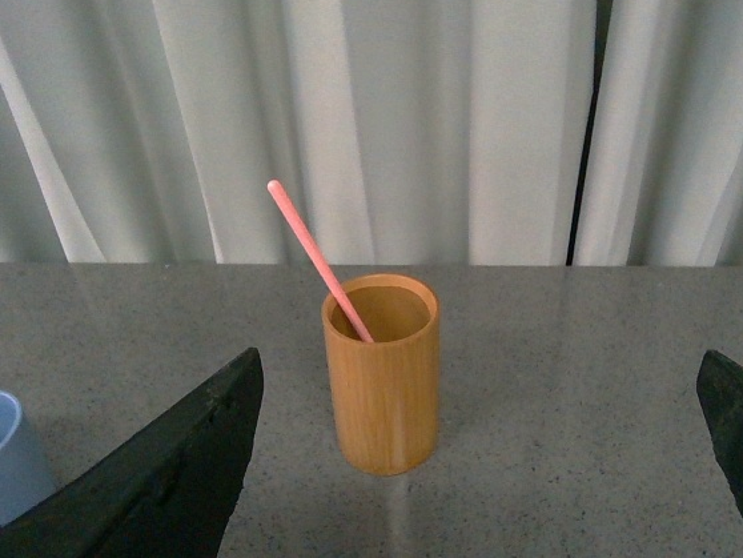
Relative to the end effector, the blue cup falls on the left.
Depth-wise, along the approach, the blue cup lies in front of the fingers by 12.9 cm.
To face the blue cup head-on, the arm should shift in its camera frame down.
